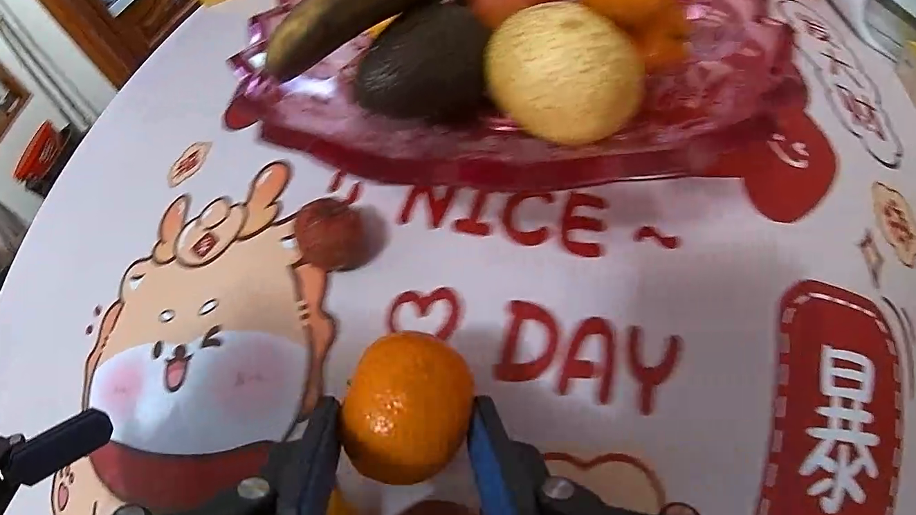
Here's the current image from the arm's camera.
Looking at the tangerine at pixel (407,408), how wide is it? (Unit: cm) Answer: From the image, the width of the tangerine at pixel (407,408) is estimated at 3.4 centimeters.
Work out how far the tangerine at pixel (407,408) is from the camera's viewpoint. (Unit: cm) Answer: The range from the camera to the tangerine at pixel (407,408) is 10.2 centimeters.
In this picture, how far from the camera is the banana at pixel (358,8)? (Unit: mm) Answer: The estimated depth of the banana at pixel (358,8) from the camera is 145 millimeters.
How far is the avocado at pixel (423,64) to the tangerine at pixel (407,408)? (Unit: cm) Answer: A straight line from the avocado at pixel (423,64) to the tangerine at pixel (407,408) would be 14.0 centimeters long.
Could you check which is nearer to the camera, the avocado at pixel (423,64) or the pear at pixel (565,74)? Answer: Out of the avocado at pixel (423,64) and the pear at pixel (565,74), closest to the camera is the pear.
